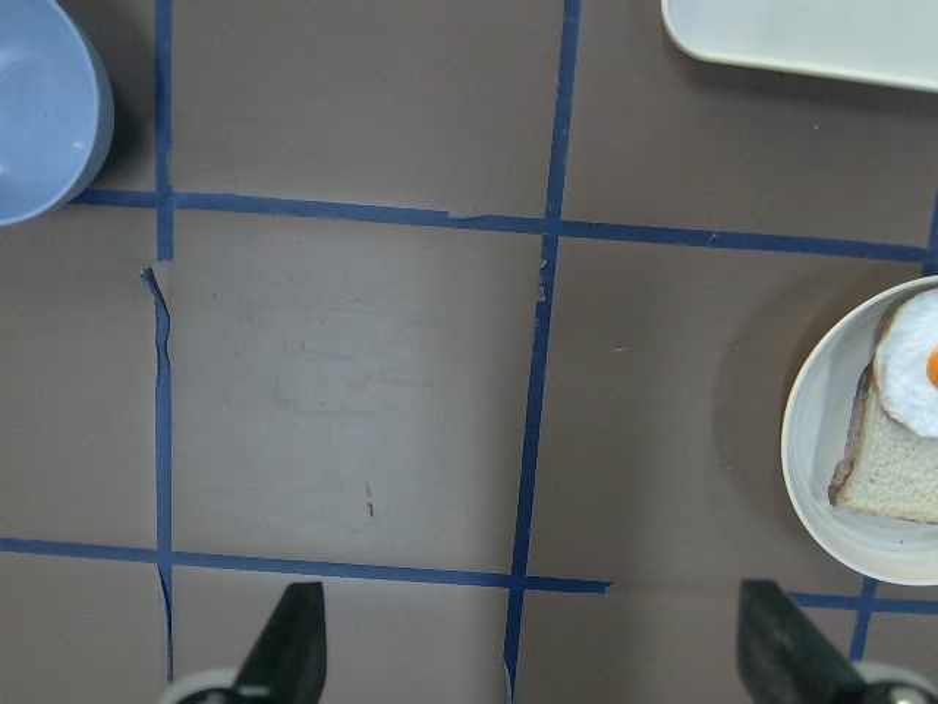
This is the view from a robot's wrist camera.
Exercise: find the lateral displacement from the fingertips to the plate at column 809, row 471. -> Around 20.3 centimeters right.
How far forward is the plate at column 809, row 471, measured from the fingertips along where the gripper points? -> Something like 27.6 centimeters.
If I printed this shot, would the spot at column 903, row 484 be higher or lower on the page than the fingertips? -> The spot at column 903, row 484 is higher in the shot.
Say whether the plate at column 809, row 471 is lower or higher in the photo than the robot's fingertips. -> The plate at column 809, row 471 is higher in the photo.
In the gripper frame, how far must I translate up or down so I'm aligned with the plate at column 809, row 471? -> Shift 4.9 centimeters down.
